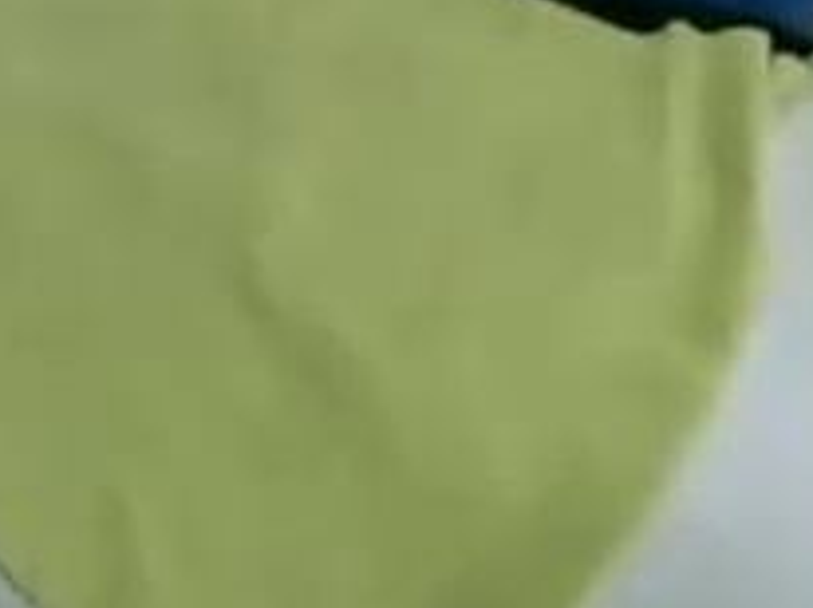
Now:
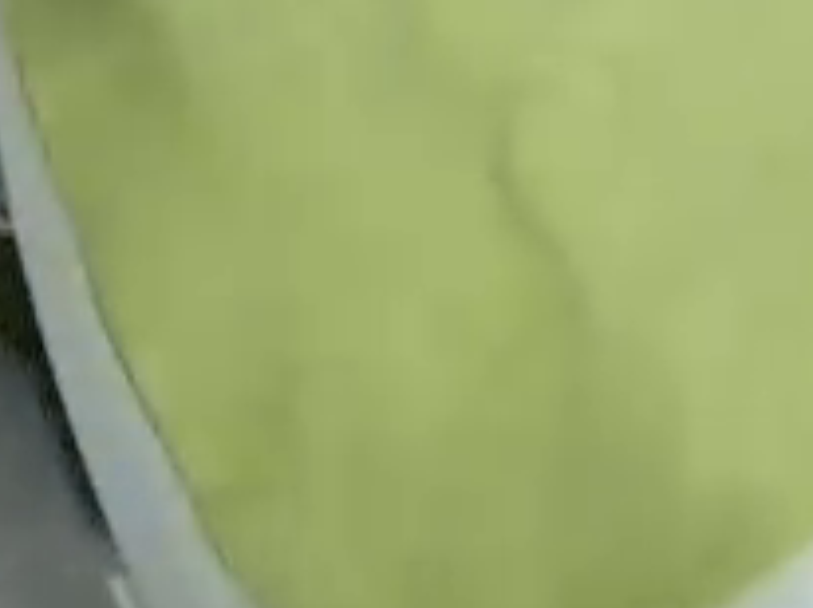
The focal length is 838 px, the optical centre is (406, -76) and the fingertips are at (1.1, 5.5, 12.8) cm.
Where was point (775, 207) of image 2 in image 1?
[498, 240]
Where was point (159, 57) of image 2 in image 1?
out of view
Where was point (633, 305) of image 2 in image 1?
[402, 363]
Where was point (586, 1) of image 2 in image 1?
[287, 121]
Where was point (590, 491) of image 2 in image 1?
[413, 536]
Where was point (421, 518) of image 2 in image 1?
[266, 593]
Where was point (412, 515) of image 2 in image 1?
[257, 593]
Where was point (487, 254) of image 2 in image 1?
[254, 355]
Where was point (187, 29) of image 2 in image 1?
out of view
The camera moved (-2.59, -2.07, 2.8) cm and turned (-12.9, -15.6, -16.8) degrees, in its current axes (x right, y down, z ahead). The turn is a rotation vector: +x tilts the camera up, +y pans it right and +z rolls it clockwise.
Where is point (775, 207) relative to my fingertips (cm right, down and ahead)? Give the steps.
In image 1: (498, 240)
Lens distortion: too large to triangulate
Depth by eye ≈ 17.4 cm
Right of the camera ≈ 8.6 cm
Down from the camera ≈ 6.6 cm
Offset = (right, down, depth) - fingertips = (8.6, 6.6, 17.4) - (1.1, 5.5, 12.8) = (7.5, 1.1, 4.6) cm
Between the fingers? no
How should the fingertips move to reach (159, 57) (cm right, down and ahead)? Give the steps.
In image 1: out of view, so can't triangulate
Depth by eye ≈ 22.4 cm
Right of the camera ≈ -6.9 cm
Down from the camera ≈ 3.7 cm
Offset = (right, down, depth) - fingertips = (-6.9, 3.7, 22.4) - (1.1, 5.5, 12.8) = (-8.0, -1.8, 9.6) cm
Between the fingers? no
